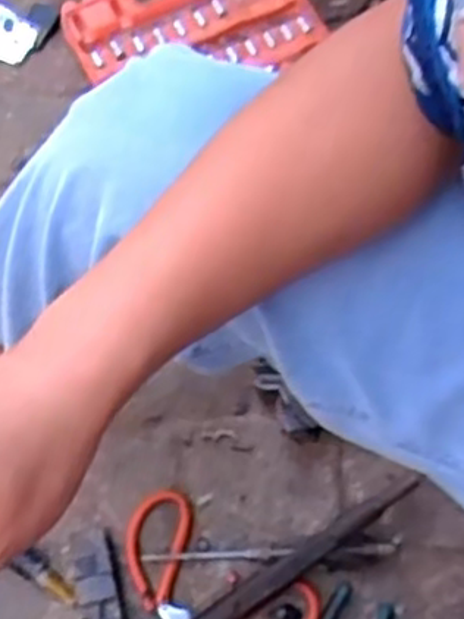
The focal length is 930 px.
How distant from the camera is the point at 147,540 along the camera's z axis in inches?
31.58

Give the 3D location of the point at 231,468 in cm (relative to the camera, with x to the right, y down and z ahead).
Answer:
(-0.1, 14.3, 84.2)

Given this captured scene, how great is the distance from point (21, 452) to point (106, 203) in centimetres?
16.3

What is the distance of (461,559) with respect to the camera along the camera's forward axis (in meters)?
0.82

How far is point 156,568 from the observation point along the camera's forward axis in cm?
79.5

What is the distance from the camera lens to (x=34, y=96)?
0.93m

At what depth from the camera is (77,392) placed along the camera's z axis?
323mm

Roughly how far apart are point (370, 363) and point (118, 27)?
599 millimetres

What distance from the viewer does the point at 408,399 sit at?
0.49m

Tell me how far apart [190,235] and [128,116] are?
0.11 metres

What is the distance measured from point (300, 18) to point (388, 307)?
0.58 metres

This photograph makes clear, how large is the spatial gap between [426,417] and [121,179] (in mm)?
209

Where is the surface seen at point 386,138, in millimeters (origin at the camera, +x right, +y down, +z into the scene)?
(61, -68, 376)

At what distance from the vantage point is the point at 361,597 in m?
0.81

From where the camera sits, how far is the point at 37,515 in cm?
30.9

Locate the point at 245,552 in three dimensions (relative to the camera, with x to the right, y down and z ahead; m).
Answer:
(0.011, 0.209, 0.807)

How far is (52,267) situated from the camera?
515 millimetres
